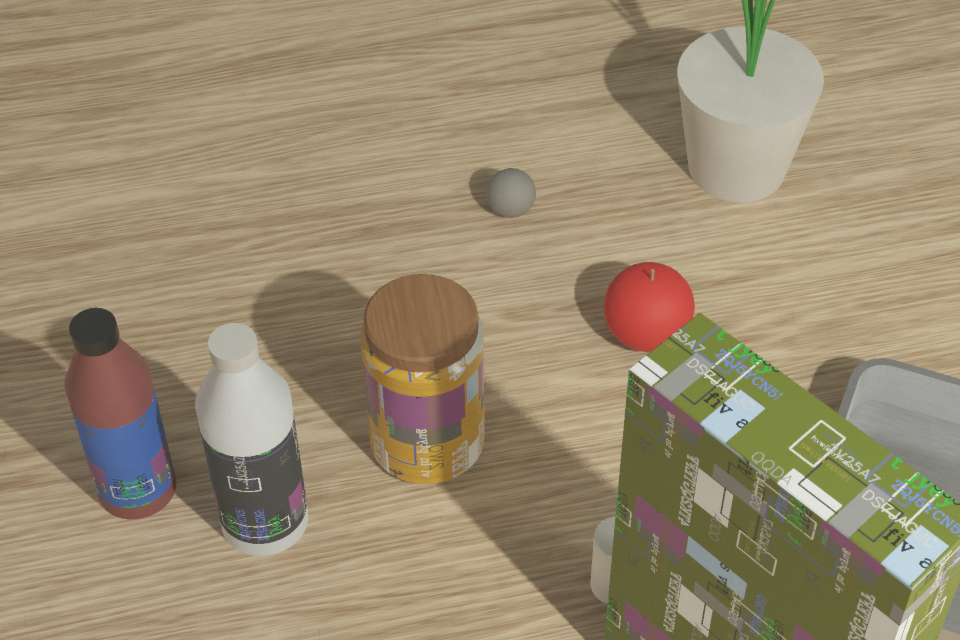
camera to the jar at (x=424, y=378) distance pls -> 1.18 m.
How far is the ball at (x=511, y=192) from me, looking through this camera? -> 1.41 m.
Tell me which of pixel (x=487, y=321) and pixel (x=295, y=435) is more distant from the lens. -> Pixel (x=487, y=321).
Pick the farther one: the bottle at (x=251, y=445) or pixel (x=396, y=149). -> Pixel (x=396, y=149).
